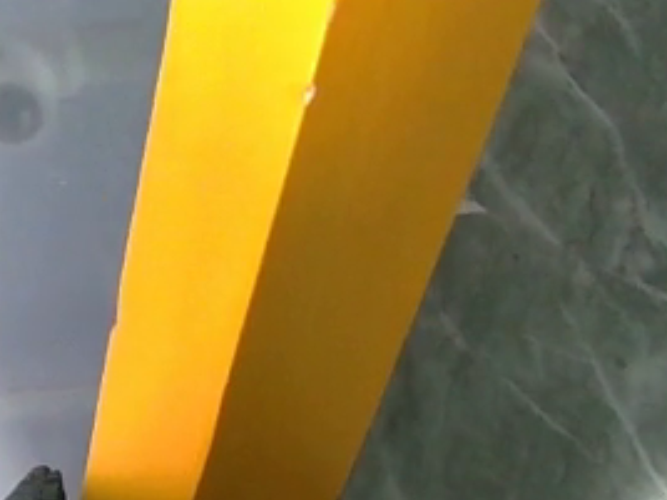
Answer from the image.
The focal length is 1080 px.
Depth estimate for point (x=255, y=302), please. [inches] 3.7 inches
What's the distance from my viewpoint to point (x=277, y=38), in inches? 3.3 inches
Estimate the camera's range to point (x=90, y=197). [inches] 5.0 inches
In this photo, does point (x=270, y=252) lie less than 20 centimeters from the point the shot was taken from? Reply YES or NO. YES
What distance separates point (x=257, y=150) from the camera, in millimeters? 89 millimeters
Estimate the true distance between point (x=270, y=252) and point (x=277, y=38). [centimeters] 1.8 centimeters
